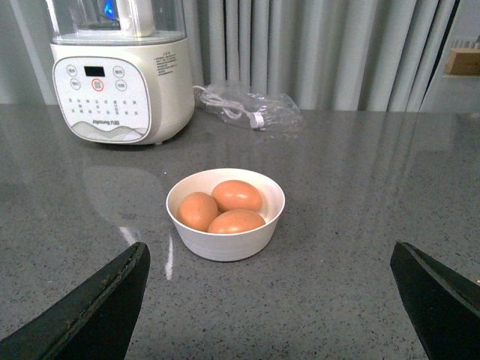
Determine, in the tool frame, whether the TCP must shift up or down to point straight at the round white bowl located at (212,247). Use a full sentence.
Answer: To aim directly at the round white bowl located at (212,247), the end effector must shift, in its own frame, down.
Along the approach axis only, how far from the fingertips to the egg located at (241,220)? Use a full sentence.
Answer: The approach-axis offset between the TCP and the egg located at (241,220) is 0.147m.
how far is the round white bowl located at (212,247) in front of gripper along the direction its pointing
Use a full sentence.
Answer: To be level with the round white bowl, the gripper must still advance 0.130m.
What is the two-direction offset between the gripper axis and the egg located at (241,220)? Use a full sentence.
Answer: To line the gripper up with the egg located at (241,220) in its own frame, it should move 0.008m left and 0.099m down.
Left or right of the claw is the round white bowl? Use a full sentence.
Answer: The lateral correction needed for the round white bowl is to the left.
